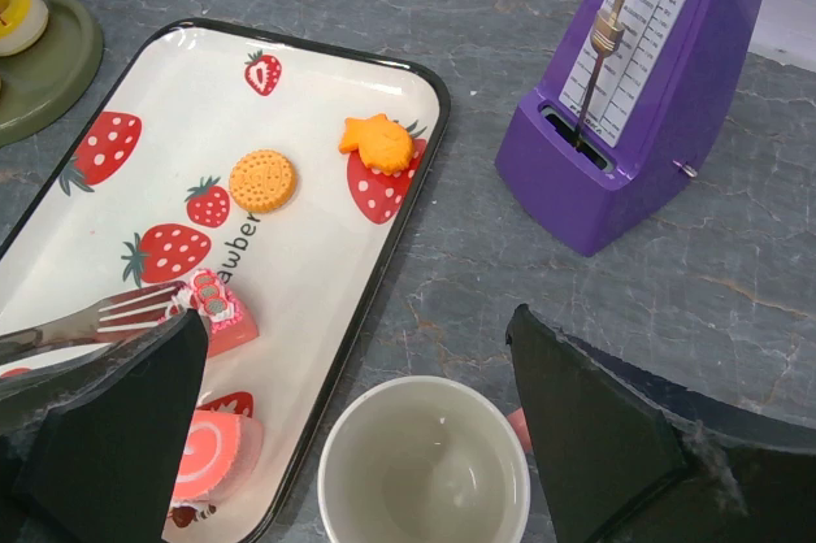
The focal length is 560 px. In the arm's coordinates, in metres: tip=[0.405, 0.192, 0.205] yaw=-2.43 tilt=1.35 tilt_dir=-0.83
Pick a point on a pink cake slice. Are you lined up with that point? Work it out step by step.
Pink cake slice: pixel (225, 433)
Where the gripper would land if it went straight down: (385, 399)
Gap right in the image ≈ -0.091 m
Gap up in the image ≈ -0.001 m
Image right, in the arm's axes = (cos(yaw), sin(yaw)) = (cos(-2.43), sin(-2.43)) = (-0.757, -0.653)
Image up, in the arm's axes = (-sin(yaw), cos(yaw)) = (0.653, -0.757)
Move = gap right × image right + gap up × image up = -0.091 × (-0.757, -0.653) + (-0.001) × (0.653, -0.757) = (0.068, 0.060) m
New position = tip + move = (0.405, 0.192) + (0.068, 0.060) = (0.473, 0.252) m
Distance to move = √(0.068² + 0.060²) = 0.091 m
Lined up (within 0.02 m)? 0.091 ≥ 0.02, so no
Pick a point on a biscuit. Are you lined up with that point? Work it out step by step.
Biscuit: pixel (263, 173)
Where the gripper would land if it went straight down: (385, 399)
Gap right in the image ≈ -0.091 m
Gap up in the image ≈ 0.180 m
Image right, in the arm's axes = (cos(yaw), sin(yaw)) = (cos(-2.43), sin(-2.43)) = (-0.757, -0.653)
Image up, in the arm's axes = (-sin(yaw), cos(yaw)) = (0.653, -0.757)
Move = gap right × image right + gap up × image up = -0.091 × (-0.757, -0.653) + 0.180 × (0.653, -0.757) = (0.186, -0.077) m
New position = tip + move = (0.405, 0.192) + (0.186, -0.077) = (0.591, 0.115) m
Distance to move = √(0.186² + (-0.077)²) = 0.201 m
Lined up (within 0.02 m)? 0.201 ≥ 0.02, so no
